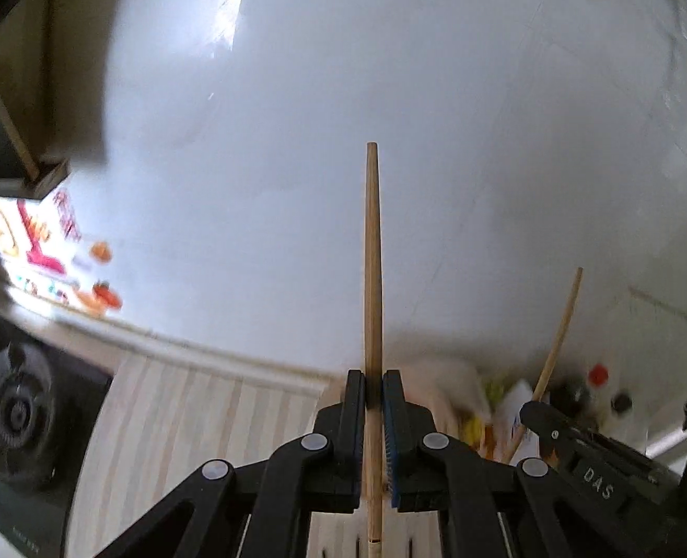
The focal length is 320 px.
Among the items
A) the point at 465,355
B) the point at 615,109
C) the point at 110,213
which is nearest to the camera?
the point at 615,109

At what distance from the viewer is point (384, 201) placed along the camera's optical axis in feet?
0.900

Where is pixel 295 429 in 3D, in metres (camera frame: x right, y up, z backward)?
(-0.071, -0.212, -0.413)

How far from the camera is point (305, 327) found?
1.294ft

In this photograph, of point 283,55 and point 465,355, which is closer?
point 283,55

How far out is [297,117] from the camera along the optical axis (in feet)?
0.753

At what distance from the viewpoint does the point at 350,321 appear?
381 millimetres

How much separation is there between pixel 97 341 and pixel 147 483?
10.37 inches

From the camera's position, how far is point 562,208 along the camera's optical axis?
25.4 centimetres

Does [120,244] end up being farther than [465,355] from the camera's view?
No

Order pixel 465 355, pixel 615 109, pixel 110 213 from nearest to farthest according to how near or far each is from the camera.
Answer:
pixel 615 109 < pixel 110 213 < pixel 465 355

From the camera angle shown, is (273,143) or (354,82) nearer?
(354,82)

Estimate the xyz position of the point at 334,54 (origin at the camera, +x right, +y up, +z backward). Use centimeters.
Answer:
(-1.1, 16.7, -19.4)

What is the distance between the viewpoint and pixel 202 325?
41.0 cm

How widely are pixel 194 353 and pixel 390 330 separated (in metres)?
0.294

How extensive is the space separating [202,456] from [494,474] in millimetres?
419

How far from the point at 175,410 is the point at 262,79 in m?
0.430

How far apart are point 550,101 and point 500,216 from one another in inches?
4.78

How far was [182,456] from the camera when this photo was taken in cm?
34.5

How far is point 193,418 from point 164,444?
60 mm

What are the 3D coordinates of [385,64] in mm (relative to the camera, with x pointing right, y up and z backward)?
(27, 160, -197)

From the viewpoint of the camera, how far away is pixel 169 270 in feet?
1.133

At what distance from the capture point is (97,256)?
13.22 inches
